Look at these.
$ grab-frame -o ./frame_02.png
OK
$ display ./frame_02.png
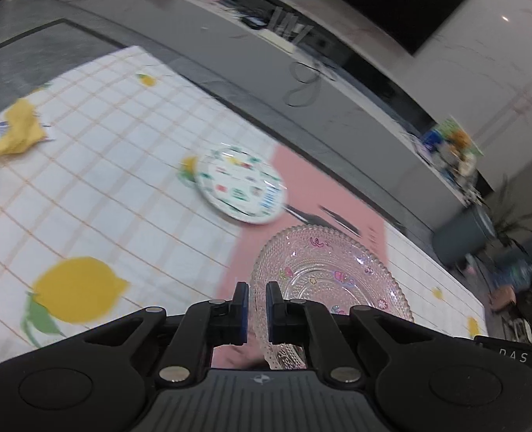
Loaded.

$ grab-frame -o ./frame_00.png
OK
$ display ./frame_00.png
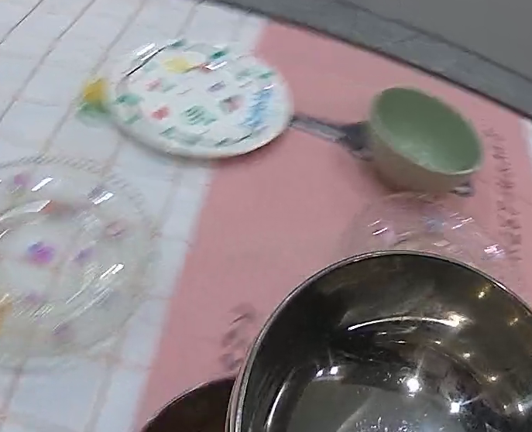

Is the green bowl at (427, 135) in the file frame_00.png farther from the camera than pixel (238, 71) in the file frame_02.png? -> No.
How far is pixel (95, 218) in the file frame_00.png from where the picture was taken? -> 36.4 cm.
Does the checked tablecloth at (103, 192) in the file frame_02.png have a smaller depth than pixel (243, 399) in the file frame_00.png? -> No.
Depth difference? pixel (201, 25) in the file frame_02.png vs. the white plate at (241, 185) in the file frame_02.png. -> 76.7 cm.
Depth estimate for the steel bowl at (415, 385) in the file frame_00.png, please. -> 19.2 cm.
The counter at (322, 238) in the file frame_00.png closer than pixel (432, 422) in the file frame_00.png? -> No.
